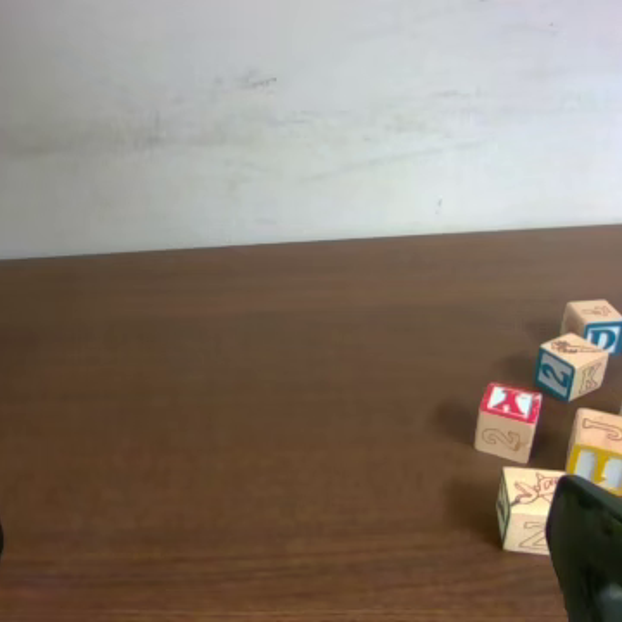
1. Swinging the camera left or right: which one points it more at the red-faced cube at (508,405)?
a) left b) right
b)
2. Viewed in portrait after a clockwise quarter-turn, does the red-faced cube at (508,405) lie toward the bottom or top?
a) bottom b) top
a)
